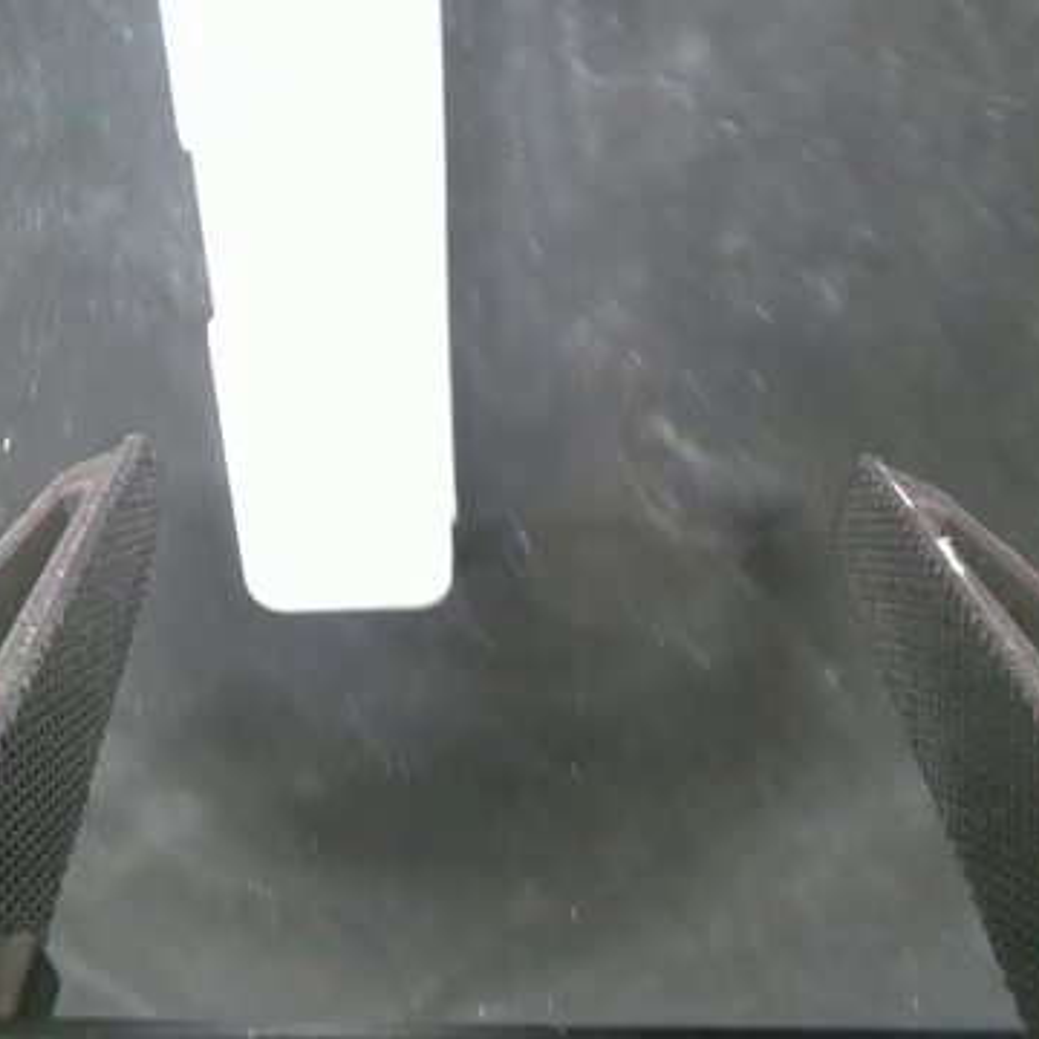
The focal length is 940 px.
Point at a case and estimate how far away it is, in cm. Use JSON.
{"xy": [313, 292], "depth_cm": 14.3}
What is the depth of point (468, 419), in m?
0.162
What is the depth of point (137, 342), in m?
0.156
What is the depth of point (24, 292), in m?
0.152
